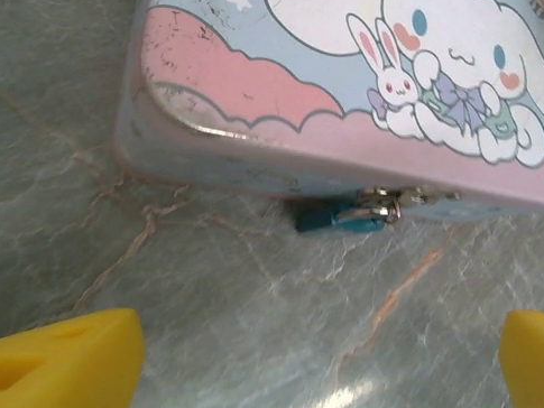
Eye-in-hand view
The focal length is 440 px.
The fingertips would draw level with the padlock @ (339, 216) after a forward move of 2.5 inches.
